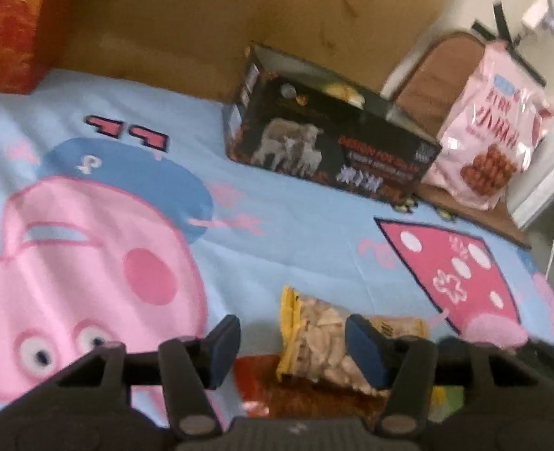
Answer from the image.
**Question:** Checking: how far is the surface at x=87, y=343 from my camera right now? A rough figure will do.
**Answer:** That's 13cm.

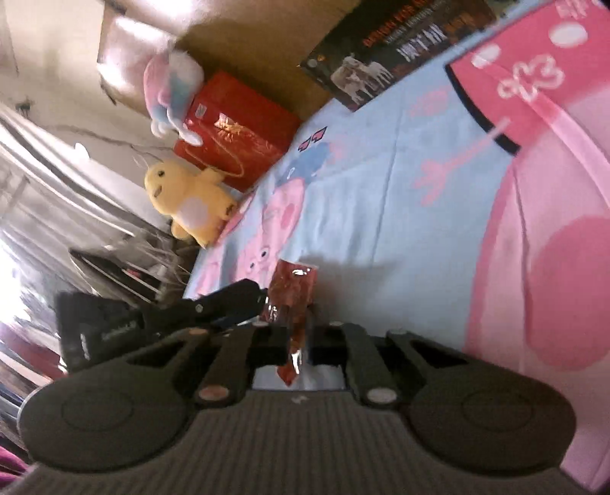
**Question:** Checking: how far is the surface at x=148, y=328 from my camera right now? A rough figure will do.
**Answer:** That's 15cm.

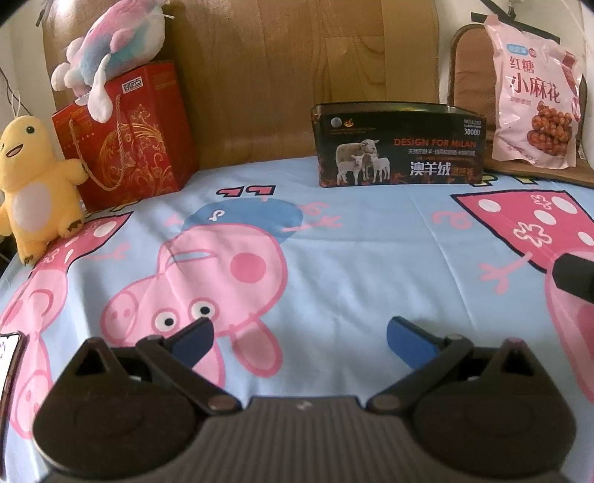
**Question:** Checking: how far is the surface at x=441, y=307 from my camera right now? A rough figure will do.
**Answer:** That's 15cm.

